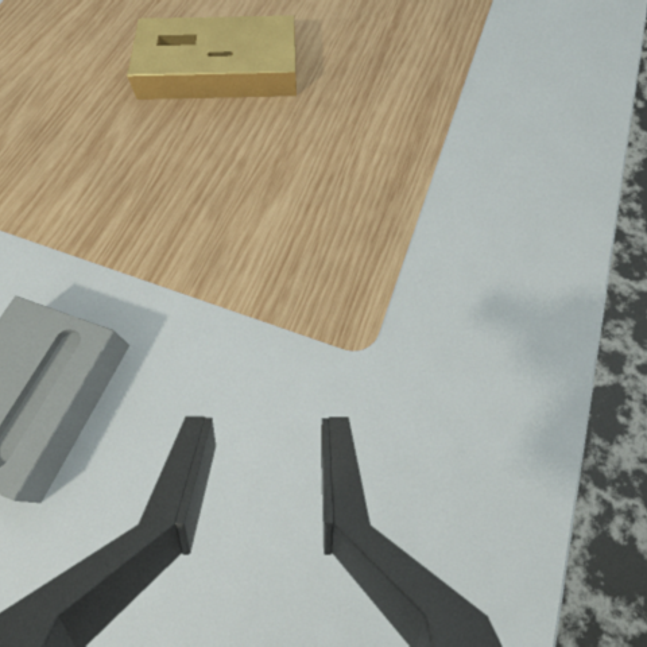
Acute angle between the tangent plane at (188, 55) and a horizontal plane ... 0 deg
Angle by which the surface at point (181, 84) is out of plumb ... 0 deg
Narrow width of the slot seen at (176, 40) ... 10mm
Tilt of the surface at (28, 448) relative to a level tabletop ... 0 deg
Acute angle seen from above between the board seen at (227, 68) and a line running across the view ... 2 deg
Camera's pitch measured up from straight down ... 24 deg
